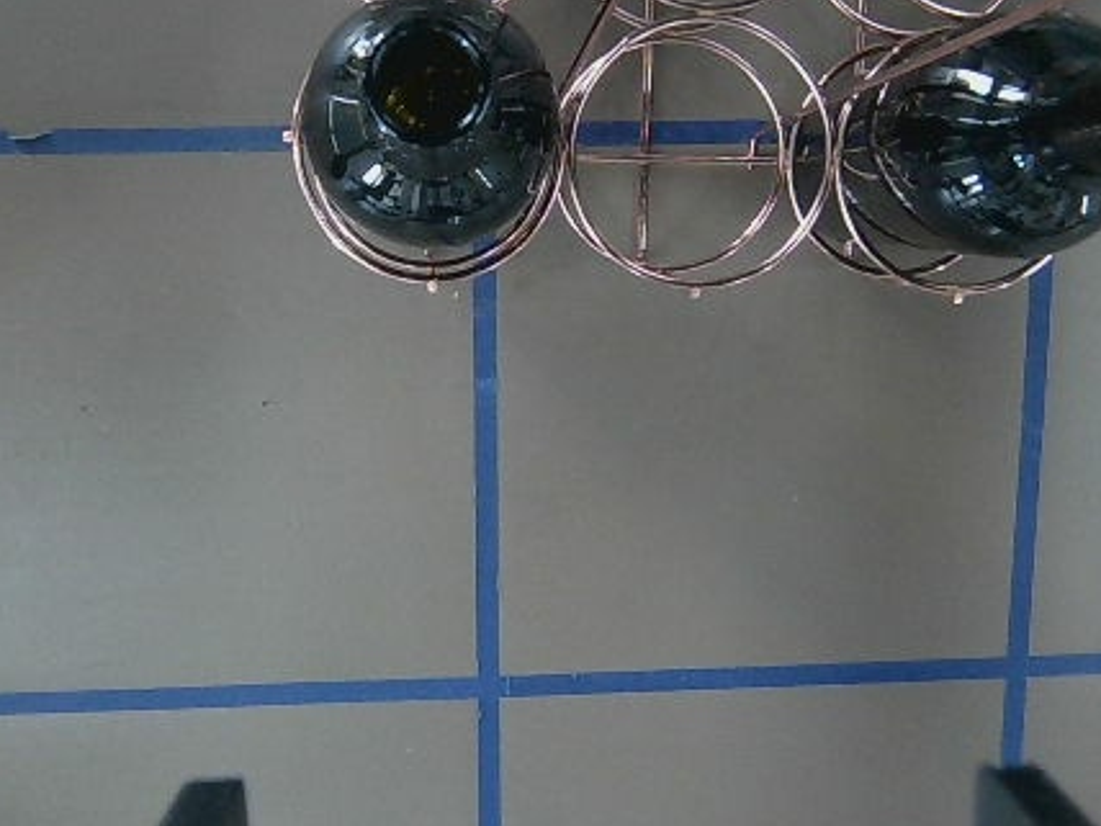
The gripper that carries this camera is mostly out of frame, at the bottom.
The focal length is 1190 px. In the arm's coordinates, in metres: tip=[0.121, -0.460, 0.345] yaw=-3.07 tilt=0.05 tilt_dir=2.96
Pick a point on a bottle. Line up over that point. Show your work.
Bottle: at (425, 127)
Spot straight below the gripper: (510, 409)
Error right in the image ≈ -0.024 m
Error up in the image ≈ 0.097 m
Image right, in the arm's axes = (cos(yaw), sin(yaw)) = (cos(-3.07), sin(-3.07)) = (-0.997, -0.072)
Image up, in the arm's axes = (-sin(yaw), cos(yaw)) = (0.072, -0.997)
Move = error right × image right + error up × image up = -0.024 × (-0.997, -0.072) + 0.097 × (0.072, -0.997) = (0.031, -0.095) m
New position = tip + move = (0.121, -0.460) + (0.031, -0.095) = (0.152, -0.555) m
Length of the move = √(0.031² + (-0.095)²) = 0.100 m
Lined up already (within 0.02 m)? 0.100 ≥ 0.02, so no
